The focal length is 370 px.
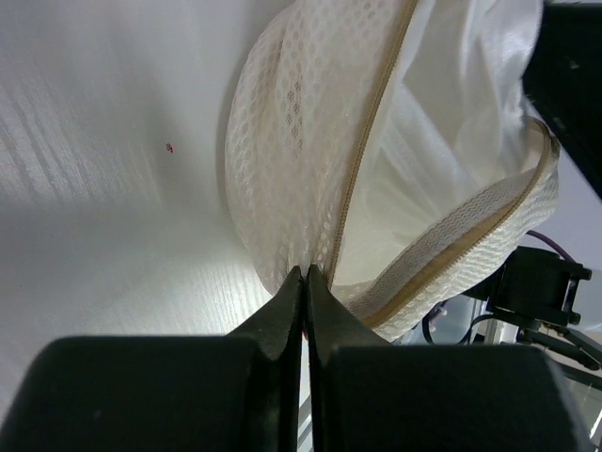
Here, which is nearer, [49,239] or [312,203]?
[49,239]

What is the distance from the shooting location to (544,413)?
0.098 feet

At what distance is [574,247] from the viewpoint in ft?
2.231

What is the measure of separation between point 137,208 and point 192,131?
1.36 inches

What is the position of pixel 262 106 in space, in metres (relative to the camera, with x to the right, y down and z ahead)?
(-0.017, -0.048, 0.147)

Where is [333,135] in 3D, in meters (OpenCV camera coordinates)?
(0.010, -0.035, 0.142)

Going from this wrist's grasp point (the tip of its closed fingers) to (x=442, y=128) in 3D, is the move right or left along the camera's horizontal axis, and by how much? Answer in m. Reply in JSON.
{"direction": "right", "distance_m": 0.075}

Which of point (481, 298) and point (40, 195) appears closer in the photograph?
point (40, 195)

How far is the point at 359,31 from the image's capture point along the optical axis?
0.144 m

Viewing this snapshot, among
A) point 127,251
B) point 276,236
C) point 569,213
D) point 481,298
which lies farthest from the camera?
point 569,213

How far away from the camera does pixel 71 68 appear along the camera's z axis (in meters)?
0.100

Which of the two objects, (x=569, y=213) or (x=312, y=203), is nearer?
(x=312, y=203)

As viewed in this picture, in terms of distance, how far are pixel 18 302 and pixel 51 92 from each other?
2.30 inches

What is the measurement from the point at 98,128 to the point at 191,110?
34 millimetres

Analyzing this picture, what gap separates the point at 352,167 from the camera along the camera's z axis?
13.9cm

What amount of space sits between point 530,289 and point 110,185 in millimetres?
417

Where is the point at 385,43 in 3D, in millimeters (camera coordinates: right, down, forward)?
(31, -73, 146)

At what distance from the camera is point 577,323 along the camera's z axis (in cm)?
36.4

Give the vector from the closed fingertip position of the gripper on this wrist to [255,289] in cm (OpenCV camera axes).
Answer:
(-2.4, 1.3, 3.8)

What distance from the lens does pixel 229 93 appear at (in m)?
0.145

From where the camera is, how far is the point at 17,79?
0.091 m

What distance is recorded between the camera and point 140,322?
0.136 m

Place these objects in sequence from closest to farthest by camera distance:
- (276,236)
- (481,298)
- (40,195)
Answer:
1. (40,195)
2. (276,236)
3. (481,298)

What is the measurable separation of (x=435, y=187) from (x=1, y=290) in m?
0.192

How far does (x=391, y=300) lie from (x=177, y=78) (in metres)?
0.115

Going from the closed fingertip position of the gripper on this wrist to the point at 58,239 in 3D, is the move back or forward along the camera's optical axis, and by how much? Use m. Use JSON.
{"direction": "back", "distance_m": 0.043}

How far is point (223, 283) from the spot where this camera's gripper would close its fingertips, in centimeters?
4.1
